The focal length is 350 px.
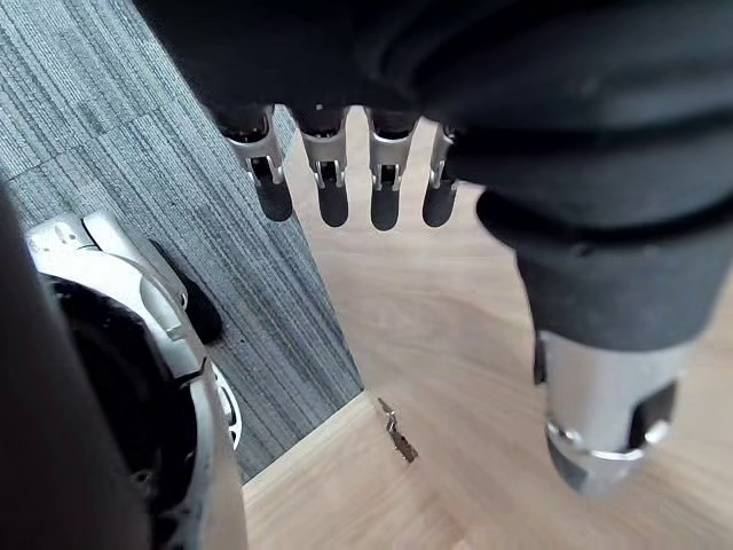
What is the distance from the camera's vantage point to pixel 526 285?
0.055m

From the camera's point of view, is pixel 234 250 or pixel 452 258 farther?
pixel 234 250

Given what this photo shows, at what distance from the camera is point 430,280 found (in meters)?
0.215

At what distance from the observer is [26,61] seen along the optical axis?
1.552 feet

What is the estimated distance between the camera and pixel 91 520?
6.9cm

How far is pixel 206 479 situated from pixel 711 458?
178mm

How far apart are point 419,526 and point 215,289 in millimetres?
572

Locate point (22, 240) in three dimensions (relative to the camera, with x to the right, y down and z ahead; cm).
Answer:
(-8.1, -1.0, 7.9)

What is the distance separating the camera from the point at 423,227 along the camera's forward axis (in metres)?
0.196

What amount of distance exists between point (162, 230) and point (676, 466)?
0.628 meters

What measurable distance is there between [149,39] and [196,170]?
0.651 feet

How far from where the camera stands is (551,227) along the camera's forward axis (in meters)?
0.047

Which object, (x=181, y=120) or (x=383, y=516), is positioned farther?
(x=383, y=516)

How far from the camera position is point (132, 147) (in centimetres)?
52.4

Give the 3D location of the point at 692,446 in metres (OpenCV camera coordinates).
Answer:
(0.093, 0.048, 0.102)

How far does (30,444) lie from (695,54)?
0.352 feet

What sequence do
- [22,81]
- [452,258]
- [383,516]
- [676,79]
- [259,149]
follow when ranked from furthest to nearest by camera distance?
[383,516]
[22,81]
[452,258]
[259,149]
[676,79]

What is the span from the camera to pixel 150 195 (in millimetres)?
536

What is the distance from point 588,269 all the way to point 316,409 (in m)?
0.662

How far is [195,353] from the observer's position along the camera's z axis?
0.197 metres

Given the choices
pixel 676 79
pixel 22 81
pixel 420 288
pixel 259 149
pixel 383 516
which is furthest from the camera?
pixel 383 516

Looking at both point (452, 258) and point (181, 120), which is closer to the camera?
point (452, 258)

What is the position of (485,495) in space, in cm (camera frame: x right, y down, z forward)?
(8.8, 17.2, 28.4)
